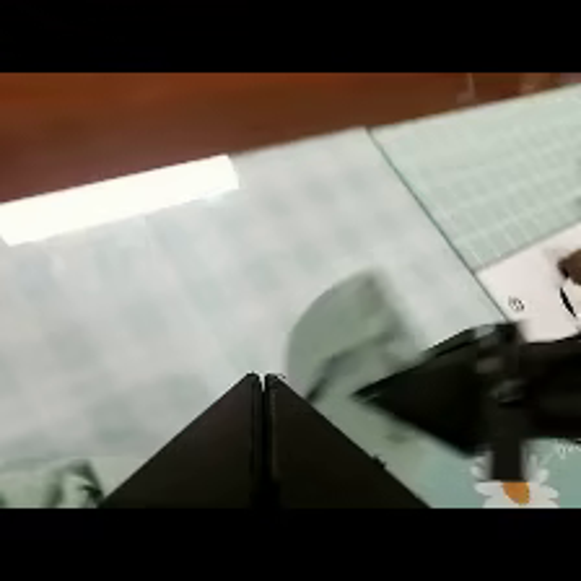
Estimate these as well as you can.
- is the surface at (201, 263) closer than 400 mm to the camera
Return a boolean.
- false
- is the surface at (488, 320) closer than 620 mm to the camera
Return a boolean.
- false
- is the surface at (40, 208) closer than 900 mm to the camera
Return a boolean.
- true
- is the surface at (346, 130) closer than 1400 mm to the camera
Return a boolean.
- true
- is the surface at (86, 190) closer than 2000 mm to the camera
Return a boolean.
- true
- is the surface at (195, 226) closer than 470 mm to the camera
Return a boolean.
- false
